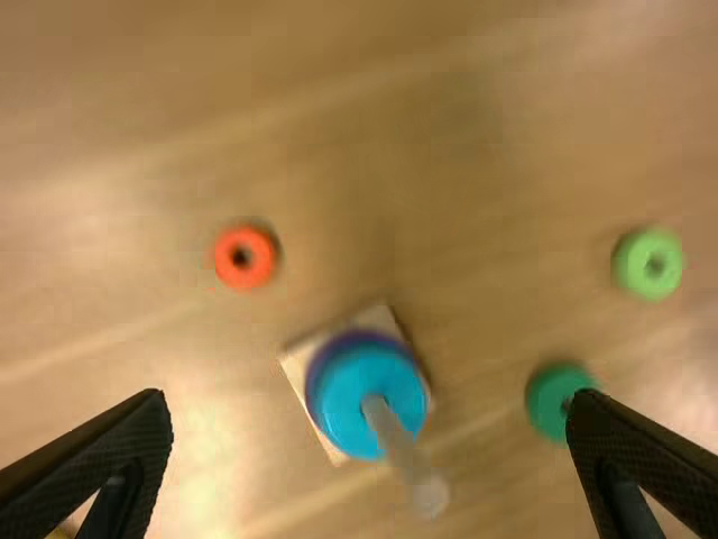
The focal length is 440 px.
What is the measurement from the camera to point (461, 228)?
1.123 ft

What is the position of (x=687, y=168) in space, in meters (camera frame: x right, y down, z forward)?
(0.280, -0.085, 0.375)

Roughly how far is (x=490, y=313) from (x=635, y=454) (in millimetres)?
283

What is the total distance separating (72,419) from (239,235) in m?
0.169

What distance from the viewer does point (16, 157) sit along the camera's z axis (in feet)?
0.976

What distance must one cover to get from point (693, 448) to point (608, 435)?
12mm

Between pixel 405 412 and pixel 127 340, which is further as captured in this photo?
pixel 127 340

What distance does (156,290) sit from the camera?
1.008ft

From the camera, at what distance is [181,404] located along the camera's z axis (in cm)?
30.6

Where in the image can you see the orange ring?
(245, 256)

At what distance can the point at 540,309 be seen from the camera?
349 millimetres

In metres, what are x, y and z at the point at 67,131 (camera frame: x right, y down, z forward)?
(-0.206, -0.094, 0.303)

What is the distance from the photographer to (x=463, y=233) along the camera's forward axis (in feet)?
1.123

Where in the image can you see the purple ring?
(311,382)

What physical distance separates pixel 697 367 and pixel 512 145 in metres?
0.245

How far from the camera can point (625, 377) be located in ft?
1.170

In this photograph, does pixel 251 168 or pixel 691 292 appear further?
pixel 691 292

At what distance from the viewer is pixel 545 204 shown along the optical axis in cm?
35.4

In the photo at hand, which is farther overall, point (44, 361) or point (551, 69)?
point (551, 69)
